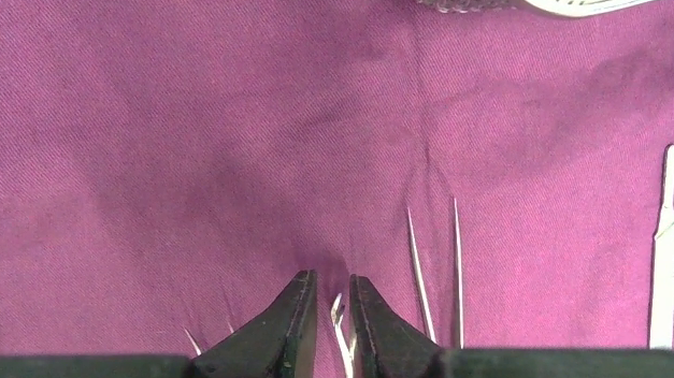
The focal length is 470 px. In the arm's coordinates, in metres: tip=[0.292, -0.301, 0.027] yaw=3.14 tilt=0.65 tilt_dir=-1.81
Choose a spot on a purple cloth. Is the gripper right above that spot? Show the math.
Purple cloth: pixel (169, 134)
Spot straight below the gripper: (326, 279)
Error right in the picture ~ -0.047 m
Error up in the picture ~ 0.048 m
Picture right, in the arm's axes = (cos(yaw), sin(yaw)) = (cos(3.14), sin(3.14)) = (-1.000, 0.002)
Picture up, in the arm's axes = (-sin(yaw), cos(yaw)) = (-0.002, -1.000)
Move = error right * picture right + error up * picture up = -0.047 * (-1.000, 0.002) + 0.048 * (-0.002, -1.000) = (0.047, -0.048) m
New position = tip + move = (0.292, -0.301) + (0.047, -0.048) = (0.339, -0.349) m
Distance to move = sqrt(0.047**2 + (-0.048)**2) = 0.067 m
Lined up (within 0.02 m)? 0.067 >= 0.02, so no
